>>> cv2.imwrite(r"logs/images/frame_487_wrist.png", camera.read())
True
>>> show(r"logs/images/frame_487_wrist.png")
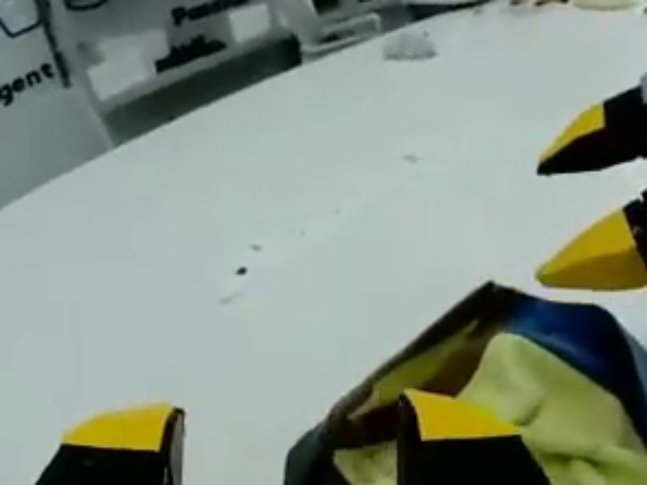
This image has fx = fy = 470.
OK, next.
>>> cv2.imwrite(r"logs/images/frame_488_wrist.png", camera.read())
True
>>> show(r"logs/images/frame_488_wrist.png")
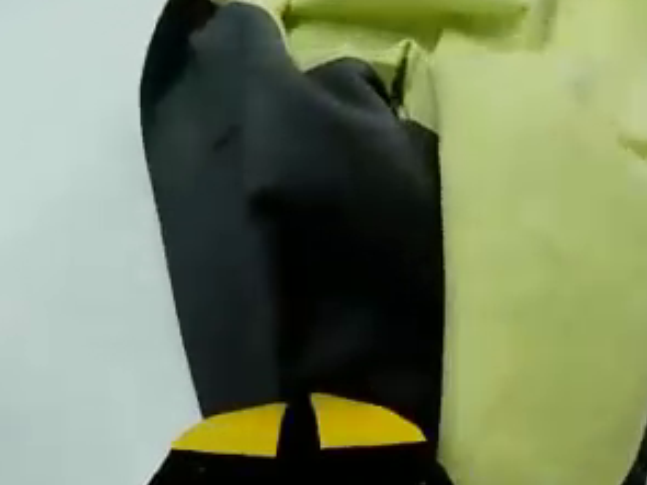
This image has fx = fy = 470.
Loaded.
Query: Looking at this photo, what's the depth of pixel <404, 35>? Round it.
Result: ~0.19 meters
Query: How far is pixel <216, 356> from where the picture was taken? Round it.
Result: ~0.12 meters
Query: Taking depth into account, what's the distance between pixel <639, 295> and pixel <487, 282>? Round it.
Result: ~0.04 meters
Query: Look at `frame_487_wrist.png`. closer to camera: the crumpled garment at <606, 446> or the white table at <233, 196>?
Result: The crumpled garment
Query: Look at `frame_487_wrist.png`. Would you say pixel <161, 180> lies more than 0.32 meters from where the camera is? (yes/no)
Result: Yes
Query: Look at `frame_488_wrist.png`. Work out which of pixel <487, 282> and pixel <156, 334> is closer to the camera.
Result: Pixel <487, 282>
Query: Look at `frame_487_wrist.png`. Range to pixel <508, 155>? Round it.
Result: ~0.45 meters
